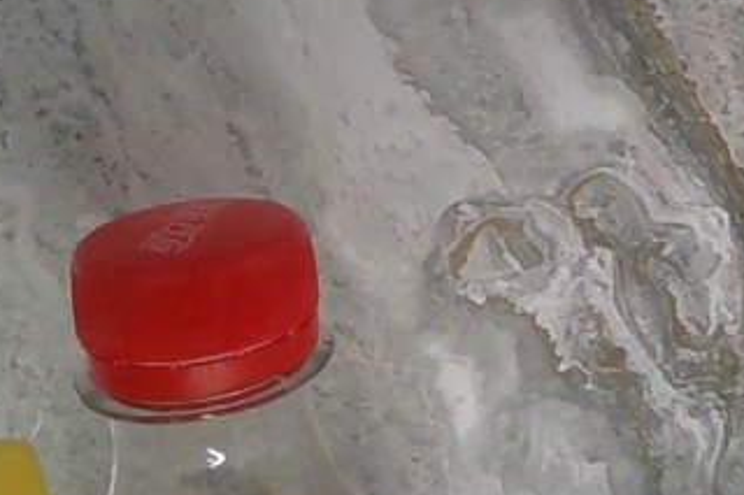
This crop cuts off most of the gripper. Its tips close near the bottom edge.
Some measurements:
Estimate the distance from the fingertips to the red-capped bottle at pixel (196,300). Close to 0.040 m.
